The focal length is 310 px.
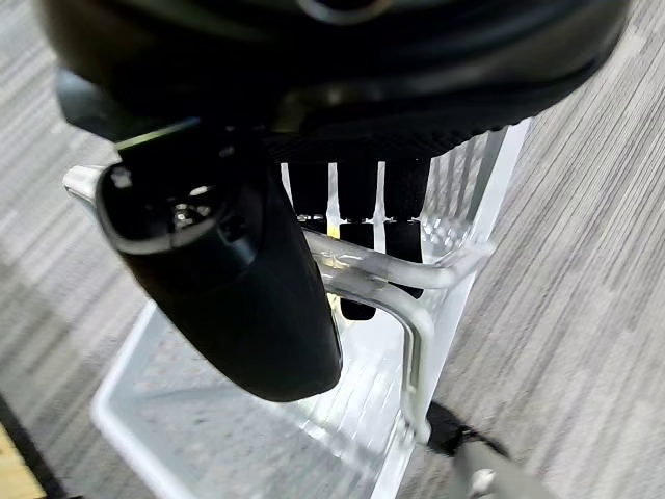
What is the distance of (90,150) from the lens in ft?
3.22

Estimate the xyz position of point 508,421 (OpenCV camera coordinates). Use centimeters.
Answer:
(29.6, 27.0, 52.2)

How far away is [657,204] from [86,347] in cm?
124.5

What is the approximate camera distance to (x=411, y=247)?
13.4 cm

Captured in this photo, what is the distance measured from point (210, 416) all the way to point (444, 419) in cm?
40.6

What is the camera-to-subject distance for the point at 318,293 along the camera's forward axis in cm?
7.4

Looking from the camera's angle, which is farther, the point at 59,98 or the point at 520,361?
the point at 520,361

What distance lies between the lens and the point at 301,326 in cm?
7.2

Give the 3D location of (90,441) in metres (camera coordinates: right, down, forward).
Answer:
(-0.496, 0.374, 0.640)

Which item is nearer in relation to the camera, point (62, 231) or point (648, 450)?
point (648, 450)

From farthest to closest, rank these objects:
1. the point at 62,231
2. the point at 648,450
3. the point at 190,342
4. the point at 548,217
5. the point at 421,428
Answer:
the point at 62,231 > the point at 548,217 > the point at 648,450 > the point at 421,428 > the point at 190,342

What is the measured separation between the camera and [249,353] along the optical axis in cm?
7.3

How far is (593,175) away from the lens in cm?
63.8

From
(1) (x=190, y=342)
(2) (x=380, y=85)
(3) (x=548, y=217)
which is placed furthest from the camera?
(3) (x=548, y=217)

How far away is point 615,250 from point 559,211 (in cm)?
11.7

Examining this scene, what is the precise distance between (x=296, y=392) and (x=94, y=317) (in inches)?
34.45

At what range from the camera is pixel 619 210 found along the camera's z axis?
0.60 meters

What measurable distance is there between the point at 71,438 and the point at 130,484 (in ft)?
0.59

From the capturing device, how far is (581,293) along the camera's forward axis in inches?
22.35

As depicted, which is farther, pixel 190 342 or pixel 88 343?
pixel 88 343

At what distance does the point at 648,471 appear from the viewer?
0.47m

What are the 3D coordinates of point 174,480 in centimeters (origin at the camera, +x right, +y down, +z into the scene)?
(-12.6, 17.7, 25.0)

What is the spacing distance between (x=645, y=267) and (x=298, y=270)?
762 millimetres
